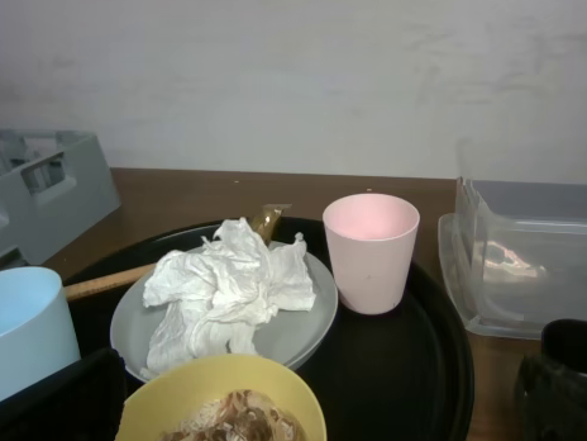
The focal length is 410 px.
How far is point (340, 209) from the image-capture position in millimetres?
352

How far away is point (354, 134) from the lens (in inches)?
23.33

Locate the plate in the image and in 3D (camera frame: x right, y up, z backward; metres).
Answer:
(295, 338), at (0.002, -0.095, -0.331)

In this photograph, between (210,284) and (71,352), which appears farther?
(210,284)

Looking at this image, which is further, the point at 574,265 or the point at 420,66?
the point at 420,66

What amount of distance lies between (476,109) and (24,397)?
0.58m

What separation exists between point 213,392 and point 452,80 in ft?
1.55

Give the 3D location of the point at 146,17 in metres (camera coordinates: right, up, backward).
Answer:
(-0.204, 0.284, -0.583)

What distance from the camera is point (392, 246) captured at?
298 millimetres

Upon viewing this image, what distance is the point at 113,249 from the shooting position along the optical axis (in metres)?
0.49

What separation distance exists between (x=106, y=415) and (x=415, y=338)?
0.902 feet

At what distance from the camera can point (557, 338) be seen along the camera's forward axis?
27.2 centimetres

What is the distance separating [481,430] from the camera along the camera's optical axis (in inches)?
9.96

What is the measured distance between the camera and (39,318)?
10.00 inches

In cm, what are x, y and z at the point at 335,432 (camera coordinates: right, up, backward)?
(2.8, -13.6, -26.0)

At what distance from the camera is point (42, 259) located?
46.7 centimetres

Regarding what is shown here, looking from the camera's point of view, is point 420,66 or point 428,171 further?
point 428,171

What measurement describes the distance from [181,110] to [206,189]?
13.1cm
